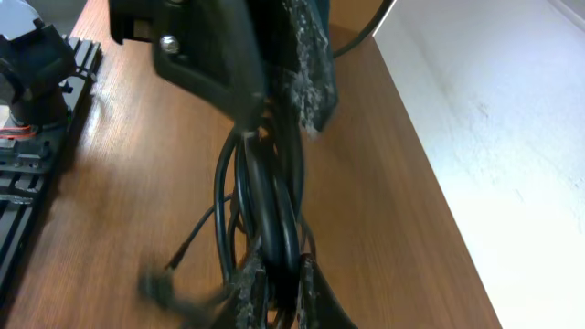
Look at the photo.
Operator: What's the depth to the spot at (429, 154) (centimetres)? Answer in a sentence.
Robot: The camera is separated from the spot at (429, 154) by 74.5 cm.
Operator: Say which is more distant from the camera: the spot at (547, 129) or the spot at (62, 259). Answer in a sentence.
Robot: Out of the spot at (547, 129) and the spot at (62, 259), the one further from the camera is the spot at (547, 129).
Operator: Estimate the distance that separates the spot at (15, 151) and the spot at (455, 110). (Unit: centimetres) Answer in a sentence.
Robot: The segment joining the spot at (15, 151) and the spot at (455, 110) has a length of 81.5 cm.
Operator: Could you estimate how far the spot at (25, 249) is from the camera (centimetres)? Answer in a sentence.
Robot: The distance from the camera to the spot at (25, 249) is 36.4 cm.
